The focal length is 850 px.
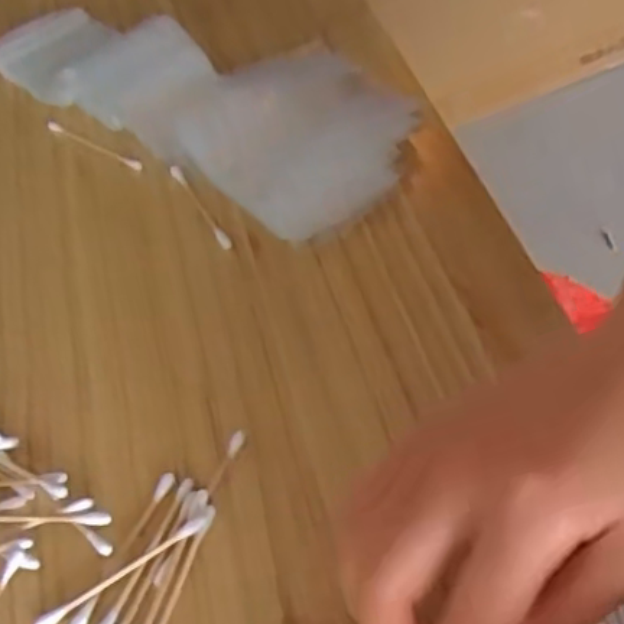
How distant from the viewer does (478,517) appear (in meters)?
0.236

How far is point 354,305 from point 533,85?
1173 mm

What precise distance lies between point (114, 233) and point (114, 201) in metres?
0.028

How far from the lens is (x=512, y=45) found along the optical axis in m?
1.378

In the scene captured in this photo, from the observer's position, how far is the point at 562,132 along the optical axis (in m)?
1.555

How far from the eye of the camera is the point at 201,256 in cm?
43.0

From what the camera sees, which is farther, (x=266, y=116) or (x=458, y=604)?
(x=266, y=116)

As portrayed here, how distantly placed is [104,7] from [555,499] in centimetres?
52.9

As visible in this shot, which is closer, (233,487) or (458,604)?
(458,604)

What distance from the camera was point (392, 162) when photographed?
0.445 meters

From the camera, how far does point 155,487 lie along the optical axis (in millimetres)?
326

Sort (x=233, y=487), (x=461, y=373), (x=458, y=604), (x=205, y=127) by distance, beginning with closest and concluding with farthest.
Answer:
(x=458, y=604)
(x=233, y=487)
(x=461, y=373)
(x=205, y=127)

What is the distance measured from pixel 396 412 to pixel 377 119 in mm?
193

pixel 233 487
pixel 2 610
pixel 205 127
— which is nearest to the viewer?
pixel 2 610

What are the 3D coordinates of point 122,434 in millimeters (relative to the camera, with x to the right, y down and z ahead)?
(-78, 51, 347)

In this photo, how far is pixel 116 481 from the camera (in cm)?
32.8

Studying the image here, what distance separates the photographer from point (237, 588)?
0.975 ft

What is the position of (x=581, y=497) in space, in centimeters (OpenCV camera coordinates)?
(7.4, 5.1, 23.1)

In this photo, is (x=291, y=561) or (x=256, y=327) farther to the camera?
(x=256, y=327)

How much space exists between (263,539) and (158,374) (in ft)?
0.320

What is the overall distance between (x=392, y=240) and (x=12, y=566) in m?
0.233

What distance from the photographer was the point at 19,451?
13.27 inches

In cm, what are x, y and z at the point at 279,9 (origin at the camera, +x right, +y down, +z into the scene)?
(-2.6, -23.2, 68.9)
